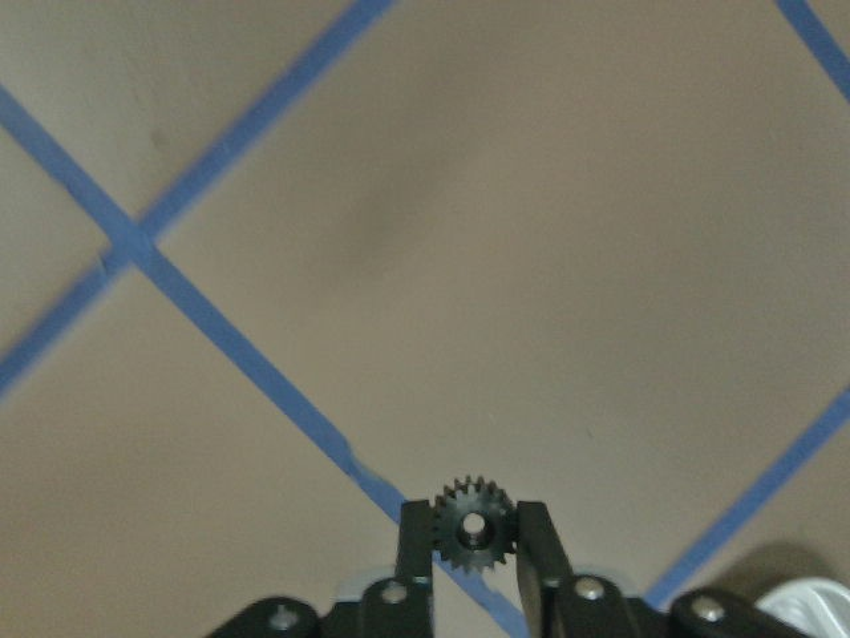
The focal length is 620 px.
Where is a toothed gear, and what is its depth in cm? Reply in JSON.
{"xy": [473, 545], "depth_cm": 14.2}
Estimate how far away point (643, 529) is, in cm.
25.1
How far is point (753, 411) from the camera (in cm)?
25.0
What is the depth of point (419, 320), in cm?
23.5
